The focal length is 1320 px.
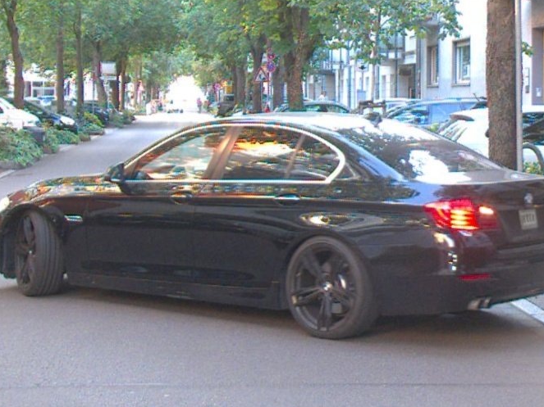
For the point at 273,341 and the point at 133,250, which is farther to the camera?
the point at 133,250

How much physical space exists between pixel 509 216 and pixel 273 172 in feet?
6.25

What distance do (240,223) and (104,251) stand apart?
142 centimetres

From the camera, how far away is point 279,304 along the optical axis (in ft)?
29.6

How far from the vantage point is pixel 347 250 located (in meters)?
8.65

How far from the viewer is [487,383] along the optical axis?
7.35 metres

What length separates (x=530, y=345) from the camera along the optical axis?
8.59 meters

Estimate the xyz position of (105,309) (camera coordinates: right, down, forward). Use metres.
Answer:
(-1.23, 0.75, 10.05)

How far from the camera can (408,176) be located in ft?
28.1

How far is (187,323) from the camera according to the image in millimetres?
9285

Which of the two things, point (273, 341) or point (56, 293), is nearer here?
point (273, 341)

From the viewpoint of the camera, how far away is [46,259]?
10519 millimetres

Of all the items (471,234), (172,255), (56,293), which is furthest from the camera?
(56,293)

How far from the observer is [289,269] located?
355 inches

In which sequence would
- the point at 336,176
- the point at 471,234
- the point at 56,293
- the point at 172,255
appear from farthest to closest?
the point at 56,293 → the point at 172,255 → the point at 336,176 → the point at 471,234

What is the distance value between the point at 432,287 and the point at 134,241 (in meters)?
2.51

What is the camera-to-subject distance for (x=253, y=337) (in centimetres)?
883

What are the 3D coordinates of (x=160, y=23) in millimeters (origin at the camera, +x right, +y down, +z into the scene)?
(-6571, -10141, 78274)

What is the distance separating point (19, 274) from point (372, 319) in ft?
11.4

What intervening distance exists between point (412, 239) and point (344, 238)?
52 cm

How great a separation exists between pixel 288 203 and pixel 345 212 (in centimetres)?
42

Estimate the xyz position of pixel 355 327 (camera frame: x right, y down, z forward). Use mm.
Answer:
(548, 764, 8678)

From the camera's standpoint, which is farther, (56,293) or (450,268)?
(56,293)
